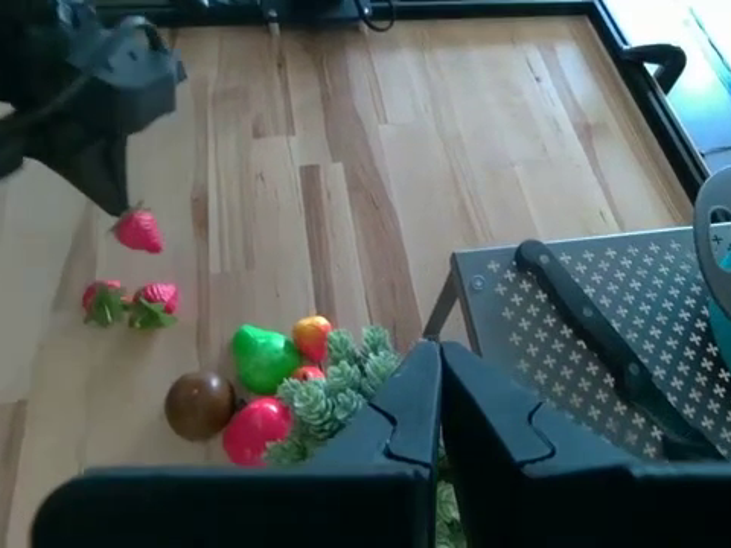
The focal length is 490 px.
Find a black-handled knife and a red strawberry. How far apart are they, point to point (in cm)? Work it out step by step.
Black-handled knife: pixel (687, 446), depth ≈ 25.8 cm
Red strawberry: pixel (102, 302), depth ≈ 38.5 cm
Difference in the image plane ≈ 39.2 cm
Depth difference = 38.5 − 25.8 = 12.7 cm
Total distance = √(difference in the image plane² + depth difference²) = √(39.2² + 12.7²) = 41.2 cm
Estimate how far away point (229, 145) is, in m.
0.496
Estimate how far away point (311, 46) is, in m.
0.577
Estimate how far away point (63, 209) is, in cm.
44.2
